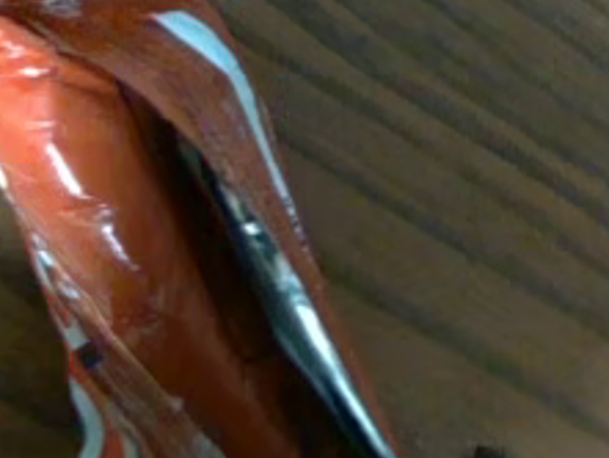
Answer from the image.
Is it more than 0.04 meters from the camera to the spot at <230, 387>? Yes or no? yes
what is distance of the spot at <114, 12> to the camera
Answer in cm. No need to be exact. I'd say 7 centimeters.
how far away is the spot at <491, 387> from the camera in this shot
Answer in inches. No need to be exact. Its depth is about 5 inches.
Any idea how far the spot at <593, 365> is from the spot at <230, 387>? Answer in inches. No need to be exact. Straight line: 3 inches.
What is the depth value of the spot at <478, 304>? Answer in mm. 126 millimeters, roughly.
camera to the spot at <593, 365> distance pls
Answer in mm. It's roughly 132 millimeters from the lens.
